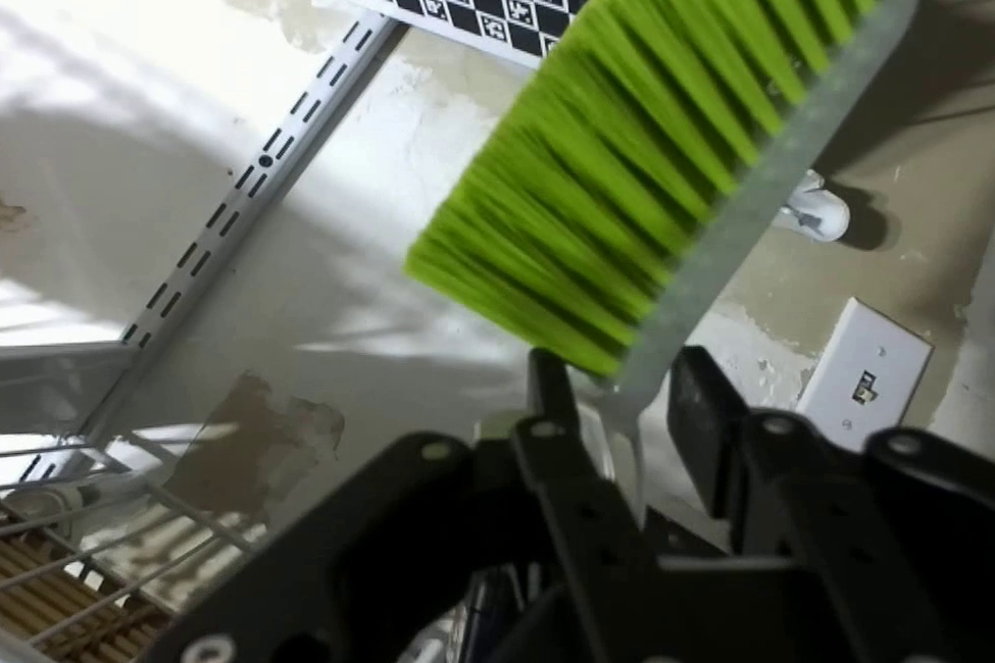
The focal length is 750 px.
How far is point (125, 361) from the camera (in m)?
0.475
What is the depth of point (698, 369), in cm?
15.3
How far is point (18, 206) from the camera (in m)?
0.506
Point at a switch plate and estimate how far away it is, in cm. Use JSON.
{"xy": [859, 391], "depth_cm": 52.7}
